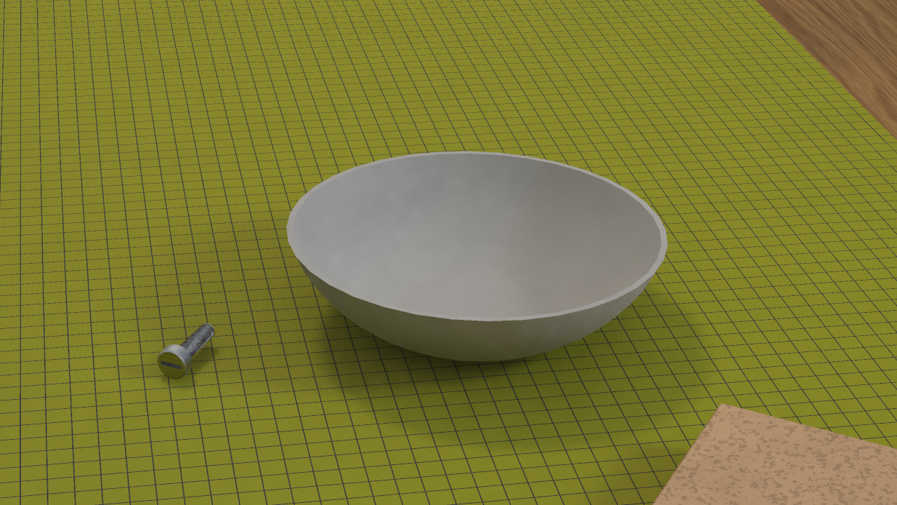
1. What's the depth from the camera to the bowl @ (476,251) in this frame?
97.5cm.
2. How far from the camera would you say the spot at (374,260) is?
95.4cm.
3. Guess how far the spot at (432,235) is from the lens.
97.6cm.
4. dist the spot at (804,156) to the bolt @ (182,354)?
43.1cm.
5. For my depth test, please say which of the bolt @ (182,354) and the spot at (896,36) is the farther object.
The spot at (896,36).
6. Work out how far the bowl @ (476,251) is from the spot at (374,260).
5.6cm.
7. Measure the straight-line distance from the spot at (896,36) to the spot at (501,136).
283.0cm.
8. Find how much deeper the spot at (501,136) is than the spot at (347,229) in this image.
17.8cm.
